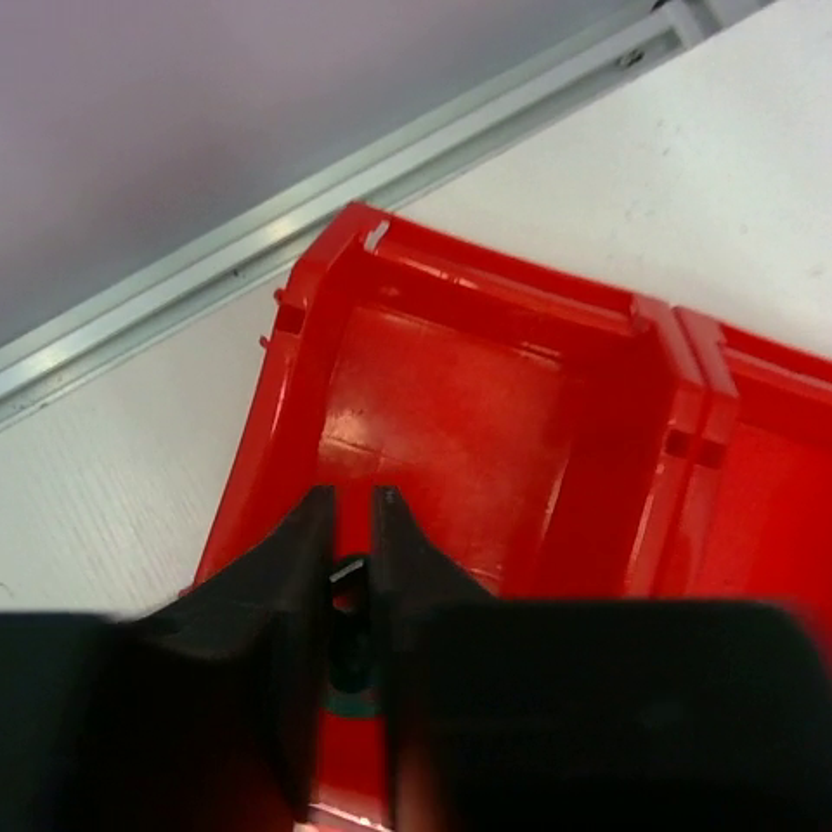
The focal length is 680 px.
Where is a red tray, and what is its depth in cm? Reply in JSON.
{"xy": [526, 397], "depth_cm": 25.1}
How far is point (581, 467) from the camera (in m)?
0.233
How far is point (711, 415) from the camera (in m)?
0.182
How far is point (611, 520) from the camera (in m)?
0.195
